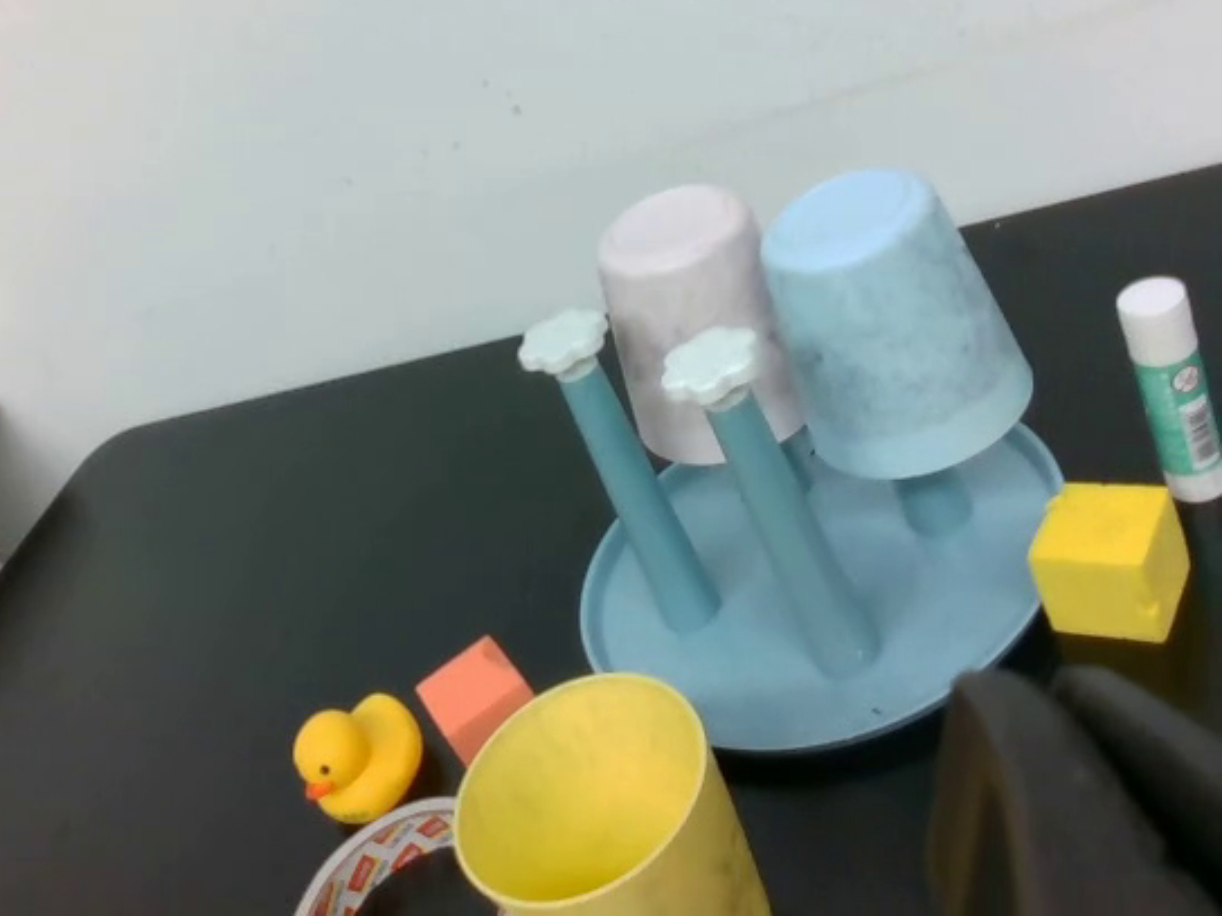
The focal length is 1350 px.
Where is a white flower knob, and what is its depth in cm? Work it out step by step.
Position in the image: (719, 363)
Opposite edges: (667, 393), (757, 340)
Size in the image = √((757 − 667)² + (393 − 340)²) = 104 px
True size ≈ 2.7 cm
Distance from the camera = focal length × true size / size in the image = 1350 × 2.7 / 104 = 35.0 cm
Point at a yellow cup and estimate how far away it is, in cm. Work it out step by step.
Position in the image: (595, 804)
Opposite edges: (460, 794), (728, 794)
Size in the image = 728 − 460 = 268 px
True size ≈ 6.7 cm
Distance from the camera = focal length × true size / size in the image = 1350 × 6.7 / 268 = 33.8 cm
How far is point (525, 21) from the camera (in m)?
0.601
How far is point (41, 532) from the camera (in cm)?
79.0
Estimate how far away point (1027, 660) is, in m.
0.393
